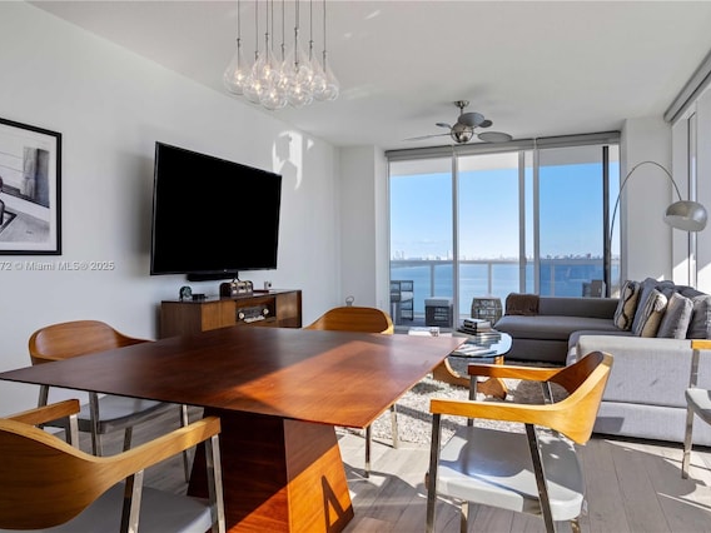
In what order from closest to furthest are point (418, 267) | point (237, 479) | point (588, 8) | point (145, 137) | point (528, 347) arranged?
1. point (237, 479)
2. point (588, 8)
3. point (145, 137)
4. point (528, 347)
5. point (418, 267)

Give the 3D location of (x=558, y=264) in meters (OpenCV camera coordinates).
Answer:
(2.70, -0.03, 6.52)

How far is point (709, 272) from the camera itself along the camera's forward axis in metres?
4.79

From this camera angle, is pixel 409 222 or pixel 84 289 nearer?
pixel 84 289

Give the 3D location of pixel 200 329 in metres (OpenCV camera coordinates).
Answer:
(-1.16, 0.48, 3.69)

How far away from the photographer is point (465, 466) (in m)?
1.47

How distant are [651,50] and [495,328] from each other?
2.72 m

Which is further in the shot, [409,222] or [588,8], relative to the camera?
[409,222]

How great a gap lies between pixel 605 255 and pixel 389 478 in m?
5.07

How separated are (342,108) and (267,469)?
422 centimetres

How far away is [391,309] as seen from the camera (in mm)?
7474

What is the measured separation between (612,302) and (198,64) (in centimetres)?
466

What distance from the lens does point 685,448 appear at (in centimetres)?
233

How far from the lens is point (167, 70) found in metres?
4.03

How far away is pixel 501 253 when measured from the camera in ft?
22.3

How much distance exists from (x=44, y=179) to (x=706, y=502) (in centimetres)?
390

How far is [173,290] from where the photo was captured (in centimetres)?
409

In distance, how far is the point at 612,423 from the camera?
280 cm

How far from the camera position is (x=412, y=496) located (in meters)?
2.19

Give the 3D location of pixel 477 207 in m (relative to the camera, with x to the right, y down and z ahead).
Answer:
(1.72, -0.84, 6.91)

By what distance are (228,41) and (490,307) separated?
4.56 m

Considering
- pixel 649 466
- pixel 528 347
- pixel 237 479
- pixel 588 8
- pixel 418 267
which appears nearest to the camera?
pixel 237 479

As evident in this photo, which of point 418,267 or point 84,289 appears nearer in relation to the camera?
point 84,289
